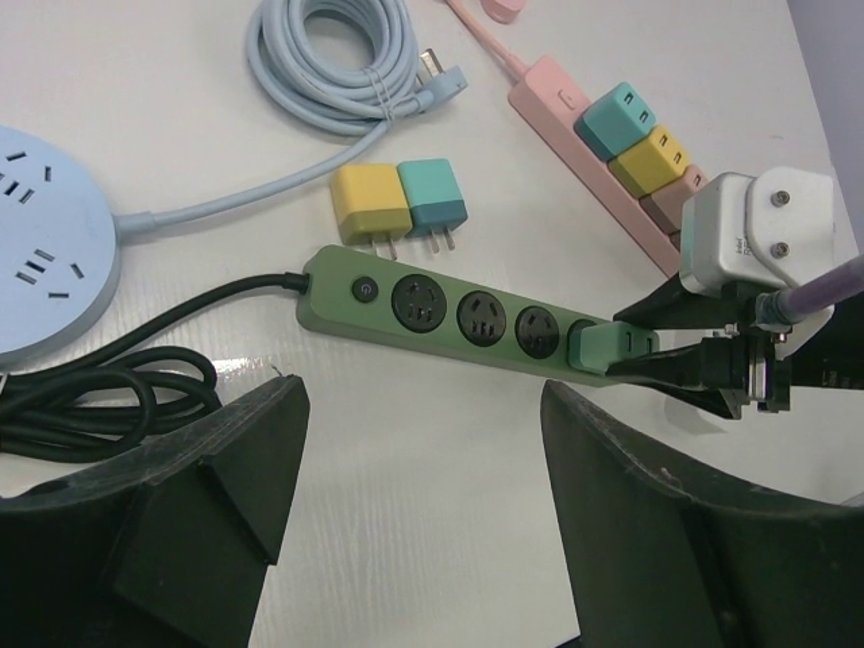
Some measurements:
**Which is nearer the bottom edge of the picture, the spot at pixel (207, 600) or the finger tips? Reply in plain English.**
The spot at pixel (207, 600) is nearer the bottom of the picture than the finger tips.

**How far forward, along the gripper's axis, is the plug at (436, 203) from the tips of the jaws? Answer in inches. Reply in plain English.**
The plug at (436, 203) is 7.8 inches ahead.

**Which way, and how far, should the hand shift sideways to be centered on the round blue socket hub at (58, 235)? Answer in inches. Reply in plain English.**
6.8 inches left, more or less.

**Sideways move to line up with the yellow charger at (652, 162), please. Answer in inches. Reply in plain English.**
6.6 inches right, approximately.

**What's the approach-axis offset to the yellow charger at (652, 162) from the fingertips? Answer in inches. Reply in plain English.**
That'd be 10.9 inches.

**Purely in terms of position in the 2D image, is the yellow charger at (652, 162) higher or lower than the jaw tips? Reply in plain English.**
In the 2D image, the yellow charger at (652, 162) appears higher than the jaw tips.

